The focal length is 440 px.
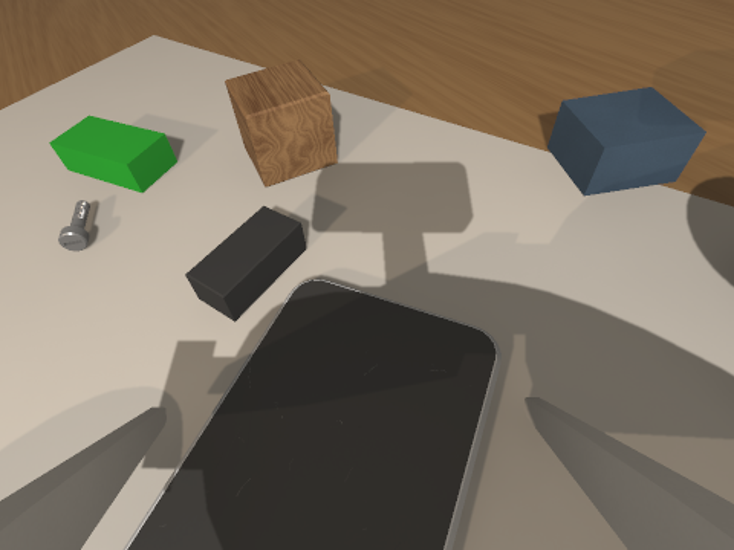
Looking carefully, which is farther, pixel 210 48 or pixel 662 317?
pixel 210 48

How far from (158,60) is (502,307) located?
307mm

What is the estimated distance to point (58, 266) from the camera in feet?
0.611

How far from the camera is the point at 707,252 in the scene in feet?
0.576

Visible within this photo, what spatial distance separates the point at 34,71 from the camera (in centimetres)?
31.8

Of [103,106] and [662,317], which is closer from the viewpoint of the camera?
[662,317]

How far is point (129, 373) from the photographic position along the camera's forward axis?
5.95 inches

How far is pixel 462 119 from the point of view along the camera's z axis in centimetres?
24.4

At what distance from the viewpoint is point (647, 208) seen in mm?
192

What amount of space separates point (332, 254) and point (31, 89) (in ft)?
0.928

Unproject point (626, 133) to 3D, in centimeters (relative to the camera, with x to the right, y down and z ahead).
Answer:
(10.5, -5.8, 18.5)

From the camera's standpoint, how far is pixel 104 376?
0.495 ft

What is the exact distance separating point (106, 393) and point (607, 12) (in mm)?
385

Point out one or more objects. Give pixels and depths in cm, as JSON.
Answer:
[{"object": "block", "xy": [248, 262], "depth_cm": 16.1}, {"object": "phone", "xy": [335, 433], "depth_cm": 12.7}, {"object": "bolt", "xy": [77, 232], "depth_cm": 18.5}]

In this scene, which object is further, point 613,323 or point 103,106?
point 103,106

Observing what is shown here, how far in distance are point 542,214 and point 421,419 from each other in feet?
0.362

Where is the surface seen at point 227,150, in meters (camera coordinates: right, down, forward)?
(-0.078, -0.069, 0.236)

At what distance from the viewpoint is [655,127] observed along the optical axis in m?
0.187
